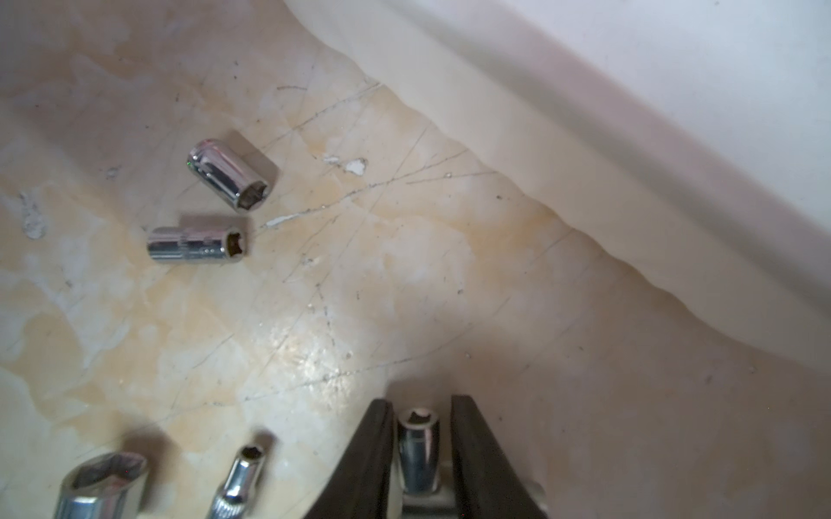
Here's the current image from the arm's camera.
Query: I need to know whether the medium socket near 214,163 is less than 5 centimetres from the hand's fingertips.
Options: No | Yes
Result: No
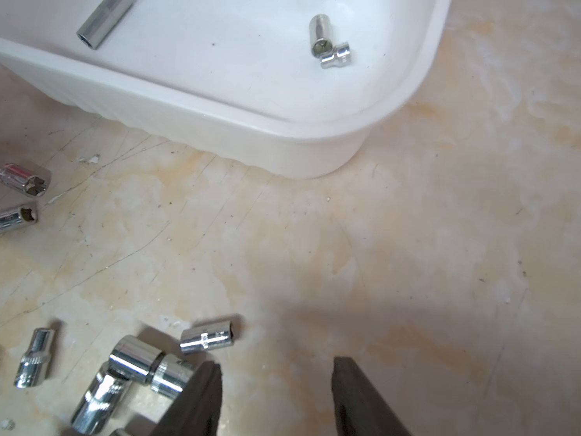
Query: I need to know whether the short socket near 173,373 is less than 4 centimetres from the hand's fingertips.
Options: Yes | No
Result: No
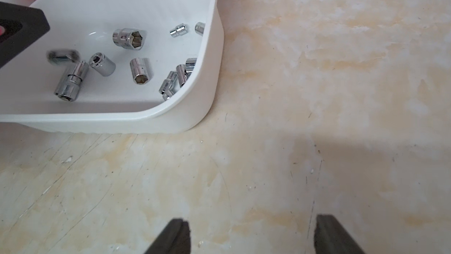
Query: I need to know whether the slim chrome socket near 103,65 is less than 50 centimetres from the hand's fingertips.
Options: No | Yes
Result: Yes
